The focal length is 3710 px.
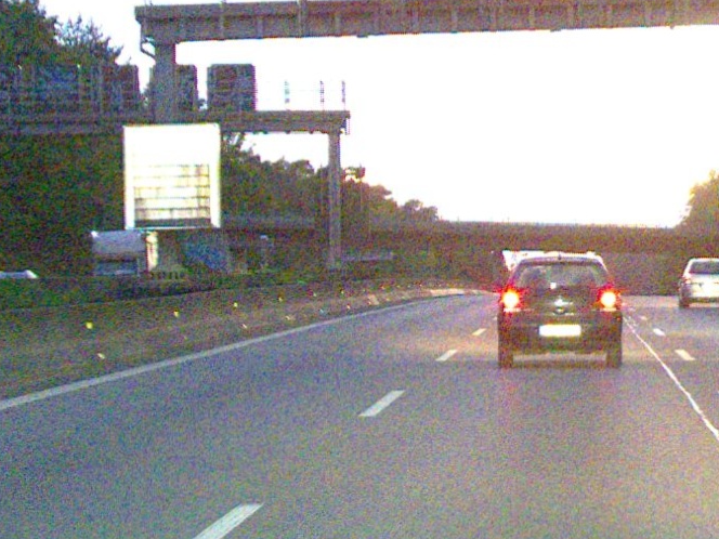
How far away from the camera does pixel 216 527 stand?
66.7 ft

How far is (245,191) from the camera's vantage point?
71600mm

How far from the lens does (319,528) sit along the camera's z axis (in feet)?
66.3

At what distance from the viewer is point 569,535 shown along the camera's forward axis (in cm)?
1946

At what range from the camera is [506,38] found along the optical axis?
235 ft

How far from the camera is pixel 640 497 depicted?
2252cm

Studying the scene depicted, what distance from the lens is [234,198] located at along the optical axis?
71.6 m

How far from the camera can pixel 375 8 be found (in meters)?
72.0
